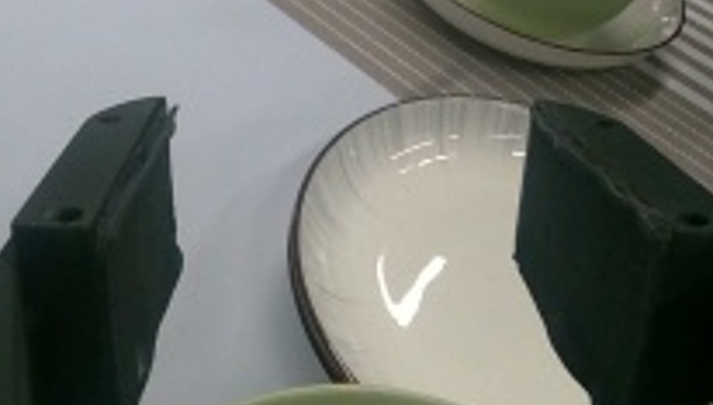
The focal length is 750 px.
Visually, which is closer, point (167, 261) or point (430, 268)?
point (167, 261)

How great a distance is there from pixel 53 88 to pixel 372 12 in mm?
185

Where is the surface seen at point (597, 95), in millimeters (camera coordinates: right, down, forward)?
(132, -60, 424)

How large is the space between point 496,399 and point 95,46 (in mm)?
243

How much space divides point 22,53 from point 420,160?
19.1cm

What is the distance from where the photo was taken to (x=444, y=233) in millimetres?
310

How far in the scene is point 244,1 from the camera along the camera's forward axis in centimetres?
40.6

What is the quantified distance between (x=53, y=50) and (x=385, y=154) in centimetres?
16.8

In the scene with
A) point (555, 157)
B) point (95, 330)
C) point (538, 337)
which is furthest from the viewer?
point (538, 337)

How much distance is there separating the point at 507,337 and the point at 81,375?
22.3 centimetres

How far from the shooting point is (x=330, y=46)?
0.40 meters

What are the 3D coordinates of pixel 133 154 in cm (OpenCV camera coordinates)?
(-2.8, -0.6, 9.1)

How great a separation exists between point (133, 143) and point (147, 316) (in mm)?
22

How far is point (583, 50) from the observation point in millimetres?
391

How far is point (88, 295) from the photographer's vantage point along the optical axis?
7.7 cm

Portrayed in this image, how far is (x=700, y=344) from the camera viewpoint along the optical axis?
83mm

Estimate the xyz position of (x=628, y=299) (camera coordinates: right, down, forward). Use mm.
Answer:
(29, 10, 84)

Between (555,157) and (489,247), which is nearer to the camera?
(555,157)

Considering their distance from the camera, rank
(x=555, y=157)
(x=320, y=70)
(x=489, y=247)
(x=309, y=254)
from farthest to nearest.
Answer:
(x=320, y=70) > (x=489, y=247) > (x=309, y=254) > (x=555, y=157)

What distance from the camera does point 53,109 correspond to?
0.32m

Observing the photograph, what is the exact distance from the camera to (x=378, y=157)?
1.008ft

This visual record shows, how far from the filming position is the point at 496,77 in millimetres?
411

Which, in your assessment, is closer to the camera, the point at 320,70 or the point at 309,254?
the point at 309,254
